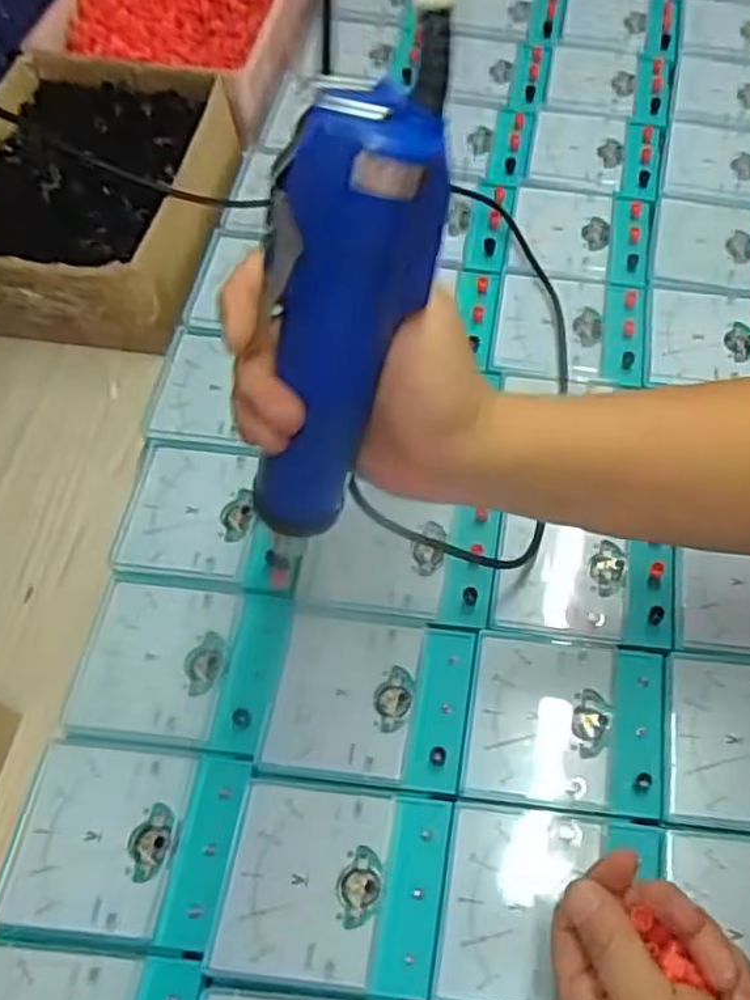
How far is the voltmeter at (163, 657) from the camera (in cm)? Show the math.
Edge pixels: (84, 651), (277, 678)
Actual size ≈ 11.9 cm
Apparent size = √((277 − 84)² + (678 − 651)²) = 195 px
Focal length ≈ 780 px
Distance = focal length × actual size / apparent size = 780 × 11.9 / 195 = 47.6 cm
